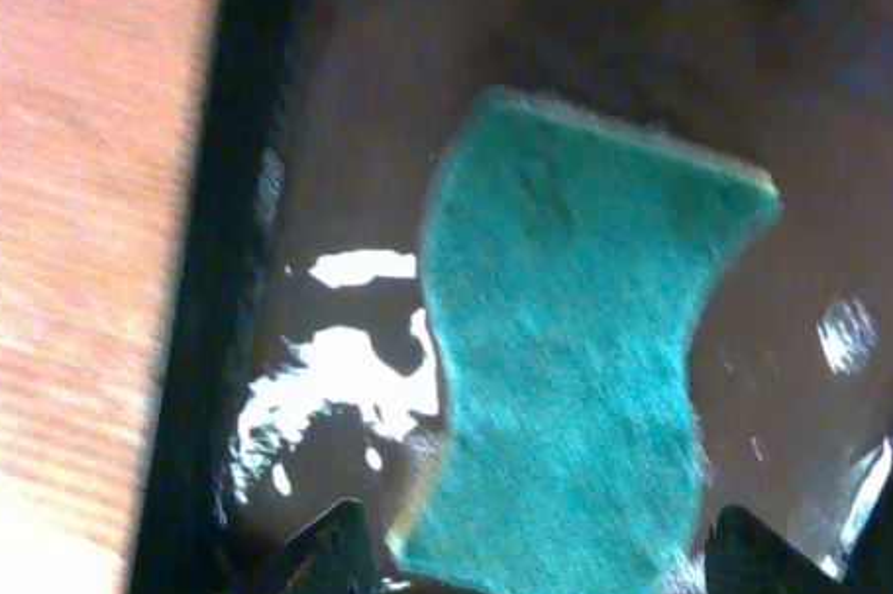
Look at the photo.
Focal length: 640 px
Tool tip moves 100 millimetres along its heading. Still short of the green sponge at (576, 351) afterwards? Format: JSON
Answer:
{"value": false}
